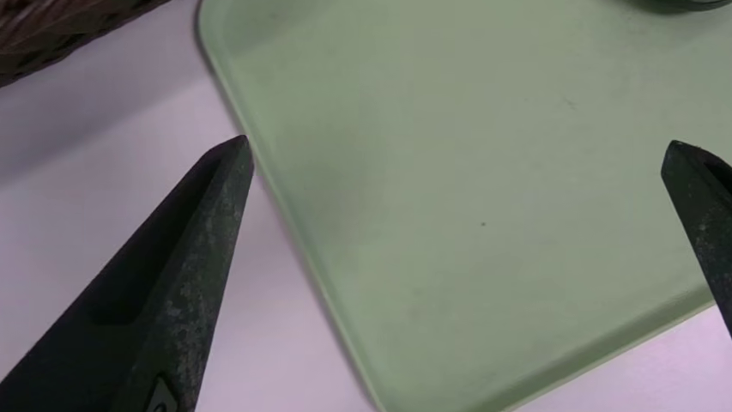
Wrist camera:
* **distance to the surface at (203, 38) minus distance to the surface at (113, 340):** 221 mm
* **3D distance between the surface at (211, 177) and the surface at (107, 197):** 224 mm
* **camera depth of the surface at (598, 37):** 284 mm
* **which nearer the surface at (203, 184) vs the surface at (241, 288):** the surface at (203, 184)
* **which nearer the surface at (211, 177) vs the surface at (107, 197):** the surface at (211, 177)
